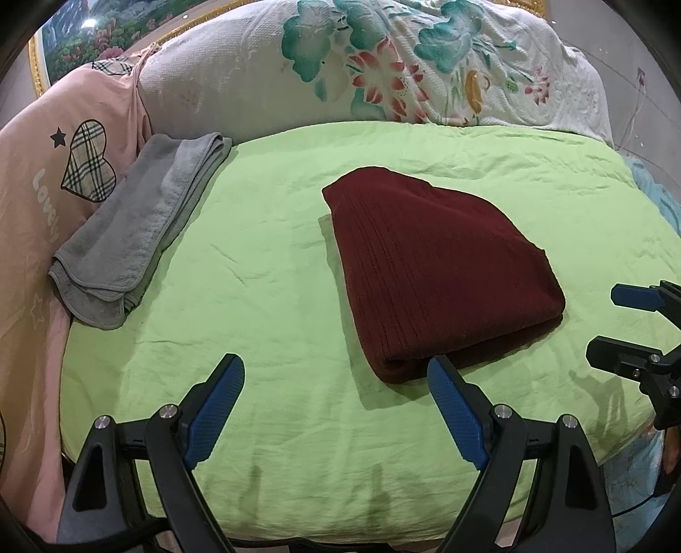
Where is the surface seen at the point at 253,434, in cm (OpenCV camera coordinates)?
(-7.3, 13.2, 19.8)

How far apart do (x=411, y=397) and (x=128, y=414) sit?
0.312 meters

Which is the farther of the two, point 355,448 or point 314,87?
point 314,87

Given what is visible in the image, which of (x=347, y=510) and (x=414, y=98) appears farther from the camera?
(x=414, y=98)

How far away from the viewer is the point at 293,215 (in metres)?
0.381

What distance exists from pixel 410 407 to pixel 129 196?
0.642 m

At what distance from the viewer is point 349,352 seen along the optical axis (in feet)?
0.787

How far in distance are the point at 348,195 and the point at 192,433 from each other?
0.891 ft

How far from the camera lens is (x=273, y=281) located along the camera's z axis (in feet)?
1.012

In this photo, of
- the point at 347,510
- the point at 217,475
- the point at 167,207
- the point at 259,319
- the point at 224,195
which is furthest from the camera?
the point at 224,195

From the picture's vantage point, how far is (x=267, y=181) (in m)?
0.443

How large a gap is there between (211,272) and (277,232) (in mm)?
110

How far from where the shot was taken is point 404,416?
196mm

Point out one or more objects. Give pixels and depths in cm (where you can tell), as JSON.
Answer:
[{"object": "dark red ribbed garment", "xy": [433, 272], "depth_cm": 20.6}, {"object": "white floral quilt", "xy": [383, 67], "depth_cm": 41.8}, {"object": "green bed sheet", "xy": [264, 323], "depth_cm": 27.2}, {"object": "plaid heart", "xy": [87, 165]}, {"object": "folded grey towel", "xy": [140, 229], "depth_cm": 35.1}]

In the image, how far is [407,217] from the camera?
0.792 feet

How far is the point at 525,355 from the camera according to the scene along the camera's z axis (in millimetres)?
207

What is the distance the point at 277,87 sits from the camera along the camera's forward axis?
1.478 ft

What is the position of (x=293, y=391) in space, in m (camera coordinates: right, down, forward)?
(-0.038, 0.095, 0.222)
